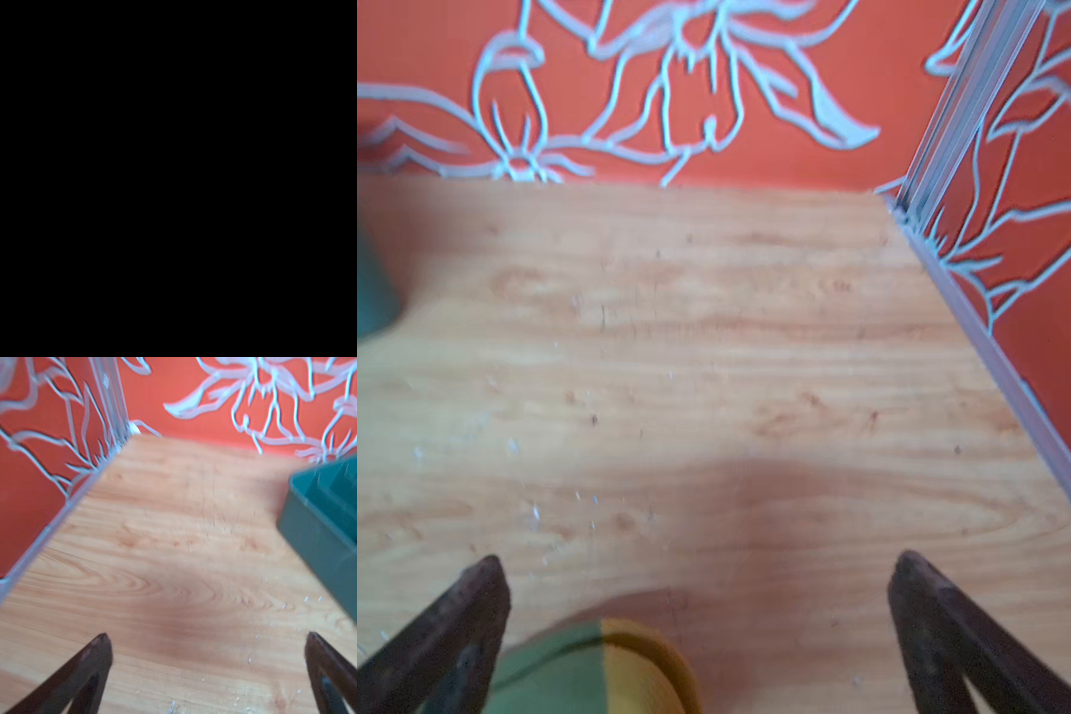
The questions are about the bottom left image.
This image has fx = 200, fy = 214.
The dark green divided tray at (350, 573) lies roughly 8.0 inches from the fingertips.
